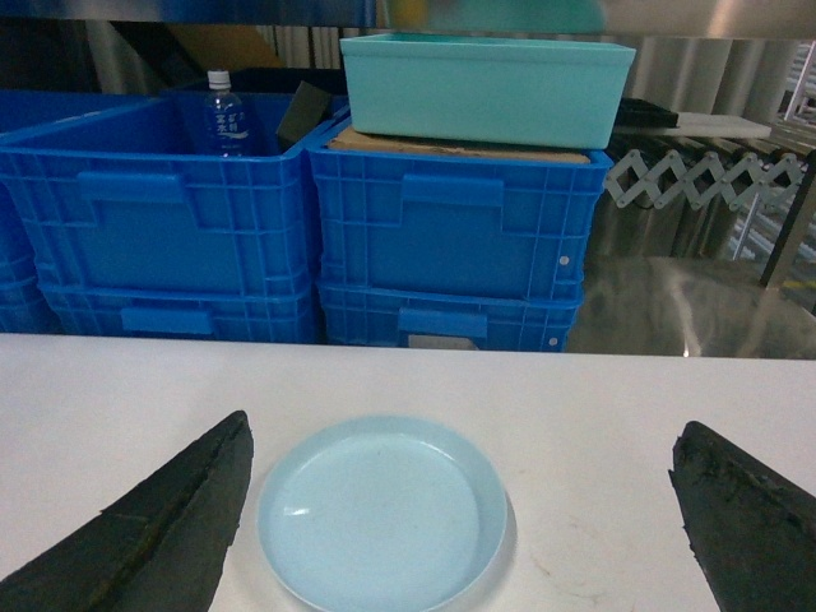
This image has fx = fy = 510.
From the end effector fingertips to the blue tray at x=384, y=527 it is 305 millimetres.
